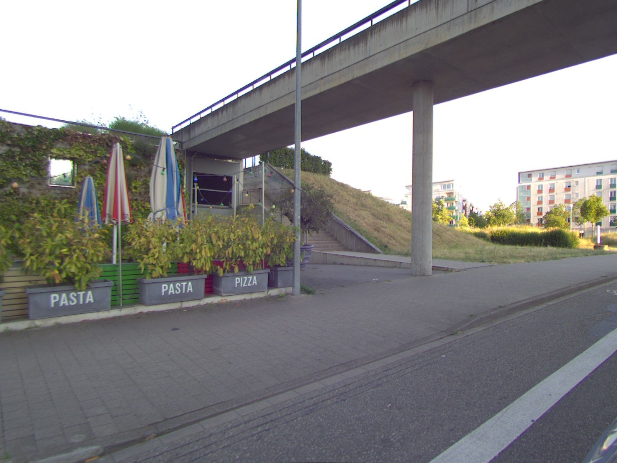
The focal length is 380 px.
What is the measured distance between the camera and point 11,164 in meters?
16.1

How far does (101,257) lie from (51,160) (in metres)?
14.3

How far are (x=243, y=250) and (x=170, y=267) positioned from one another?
1312mm

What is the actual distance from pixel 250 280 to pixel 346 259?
896 centimetres

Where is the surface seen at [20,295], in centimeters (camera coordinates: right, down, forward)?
(-406, 87, 558)

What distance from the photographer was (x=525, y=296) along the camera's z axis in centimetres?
745

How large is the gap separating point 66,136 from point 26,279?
14.2 metres

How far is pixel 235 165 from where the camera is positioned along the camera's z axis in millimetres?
22813

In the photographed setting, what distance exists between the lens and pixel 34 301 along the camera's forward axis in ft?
17.4

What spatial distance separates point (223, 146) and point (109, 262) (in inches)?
581

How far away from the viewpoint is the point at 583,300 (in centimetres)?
775

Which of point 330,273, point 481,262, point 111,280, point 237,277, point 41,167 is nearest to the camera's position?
point 111,280

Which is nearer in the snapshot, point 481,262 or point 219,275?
point 219,275

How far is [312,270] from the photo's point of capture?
12476mm

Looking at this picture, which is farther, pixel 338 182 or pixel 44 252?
pixel 338 182

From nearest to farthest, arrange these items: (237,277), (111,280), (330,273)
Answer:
(111,280) < (237,277) < (330,273)

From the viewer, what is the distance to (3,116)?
16067mm

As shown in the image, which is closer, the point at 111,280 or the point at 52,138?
the point at 111,280

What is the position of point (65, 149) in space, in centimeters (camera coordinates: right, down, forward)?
(-1070, -351, 1729)

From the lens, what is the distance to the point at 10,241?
203 inches

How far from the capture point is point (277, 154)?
27009 mm

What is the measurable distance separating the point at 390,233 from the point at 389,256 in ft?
19.9

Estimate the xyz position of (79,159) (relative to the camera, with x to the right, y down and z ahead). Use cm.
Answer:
(-1023, -312, 1753)
